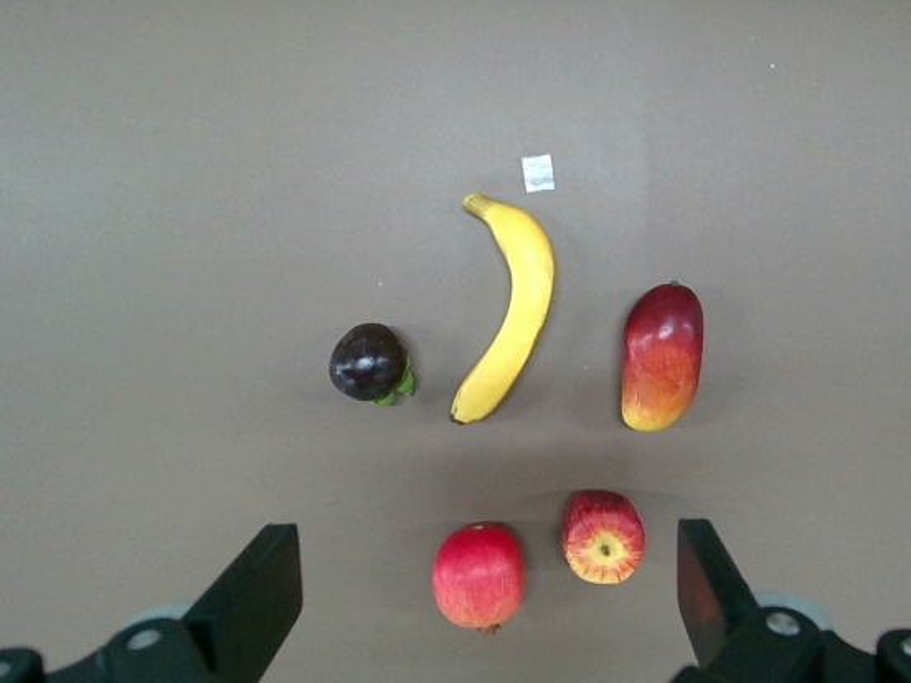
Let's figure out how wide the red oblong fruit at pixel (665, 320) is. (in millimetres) I'd estimate 60 millimetres.
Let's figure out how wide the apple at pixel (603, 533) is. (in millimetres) I'd estimate 65 millimetres.
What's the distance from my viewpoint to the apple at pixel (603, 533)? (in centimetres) About 49.4 centimetres from the camera.
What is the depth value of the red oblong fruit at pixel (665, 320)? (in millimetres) 492 millimetres.
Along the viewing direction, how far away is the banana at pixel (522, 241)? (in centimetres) About 50.9 centimetres from the camera.
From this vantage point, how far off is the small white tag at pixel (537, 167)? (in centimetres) It's 53.8 centimetres away.
